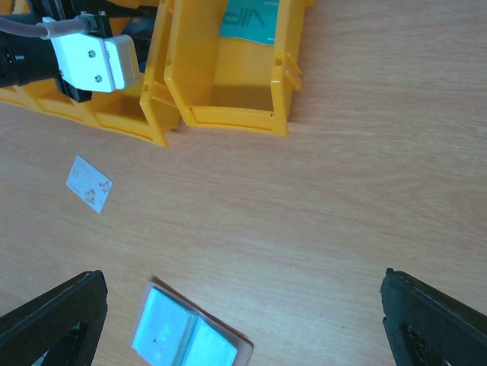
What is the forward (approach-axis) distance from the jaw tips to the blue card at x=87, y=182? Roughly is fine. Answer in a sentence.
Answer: The gripper's remaining advance to be level with the blue card at x=87, y=182 is 0.33m.
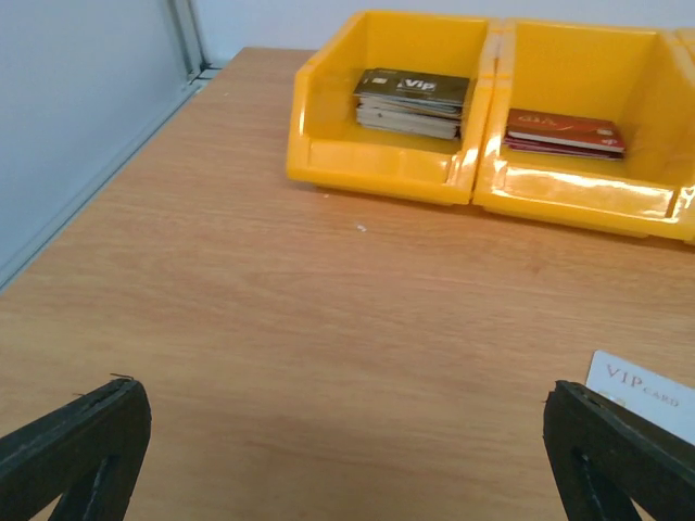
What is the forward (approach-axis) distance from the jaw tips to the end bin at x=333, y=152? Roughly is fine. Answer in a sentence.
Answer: The gripper's remaining advance to be level with the end bin at x=333, y=152 is 0.20m.
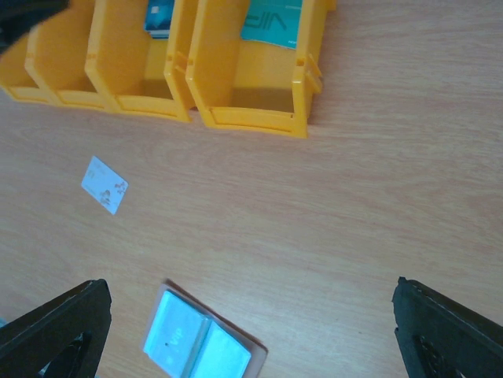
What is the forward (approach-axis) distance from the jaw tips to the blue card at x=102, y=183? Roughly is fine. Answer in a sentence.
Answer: The gripper's remaining advance to be level with the blue card at x=102, y=183 is 0.34m.
